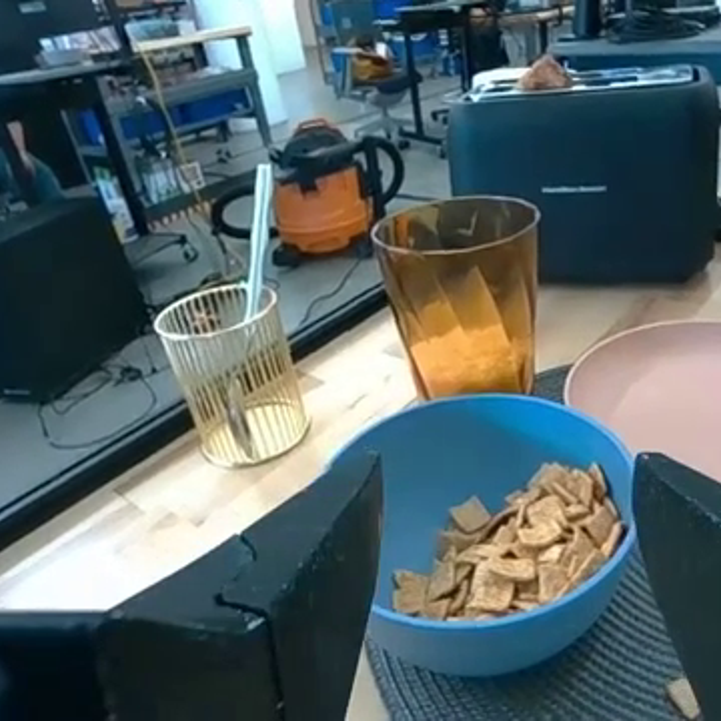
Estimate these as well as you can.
> if the fingers only open to 19 cm, is the amber tumbler @ [481, 341] narrow enough for them? Return a boolean.
True
> which way would the amber tumbler @ [481, 341] have to go, left or right, to be in the middle of the frame horizontally?
left
